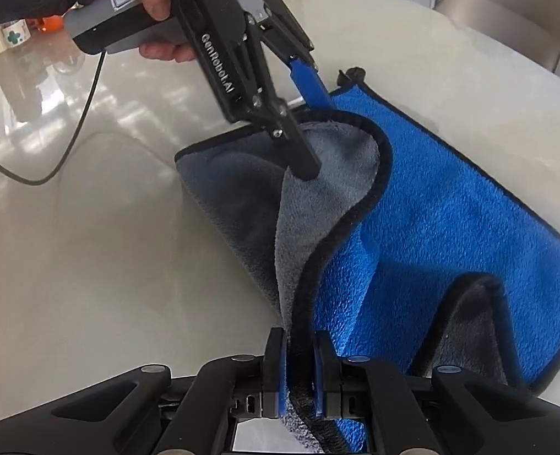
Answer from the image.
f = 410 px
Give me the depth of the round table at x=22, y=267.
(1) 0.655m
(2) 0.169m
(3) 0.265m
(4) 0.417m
3
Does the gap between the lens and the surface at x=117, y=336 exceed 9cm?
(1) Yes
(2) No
1
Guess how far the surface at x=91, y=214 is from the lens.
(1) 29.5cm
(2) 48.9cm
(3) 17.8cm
1
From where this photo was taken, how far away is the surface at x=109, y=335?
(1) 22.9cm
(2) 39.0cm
1
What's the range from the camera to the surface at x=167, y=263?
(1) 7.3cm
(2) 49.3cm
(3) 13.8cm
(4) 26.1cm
4
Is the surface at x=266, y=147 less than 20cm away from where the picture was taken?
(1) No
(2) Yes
1
